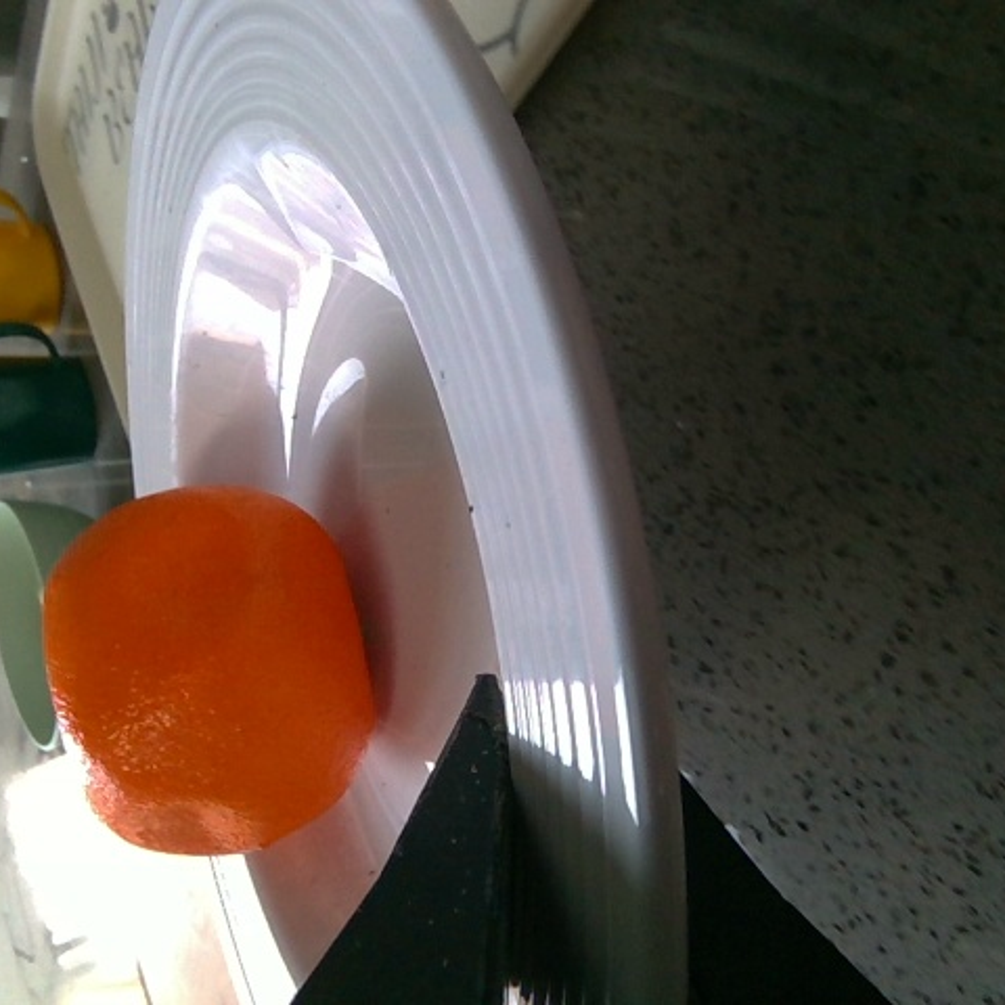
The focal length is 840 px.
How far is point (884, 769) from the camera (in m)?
0.15
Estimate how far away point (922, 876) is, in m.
0.15
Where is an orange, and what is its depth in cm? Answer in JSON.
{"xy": [208, 668], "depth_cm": 13.6}
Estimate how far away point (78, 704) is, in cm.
13.6
